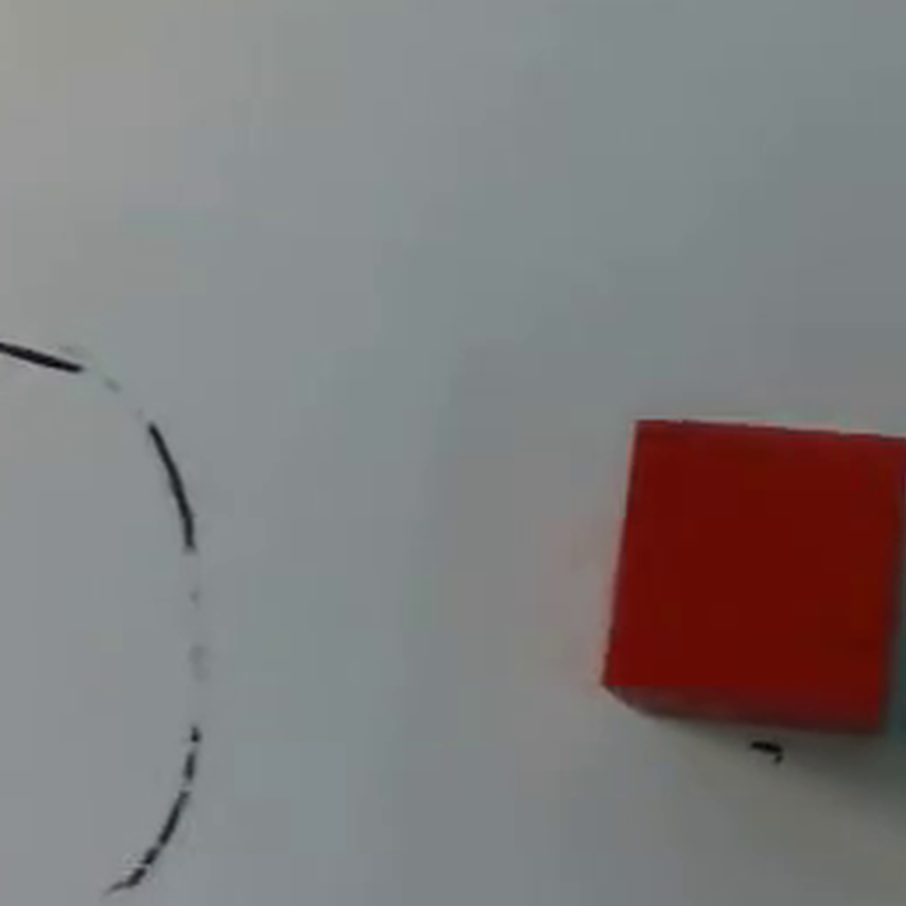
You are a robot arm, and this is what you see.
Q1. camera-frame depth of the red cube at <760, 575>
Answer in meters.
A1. About 0.368 meters.

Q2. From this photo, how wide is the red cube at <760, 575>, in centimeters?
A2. Best guess: 4.8 centimeters.

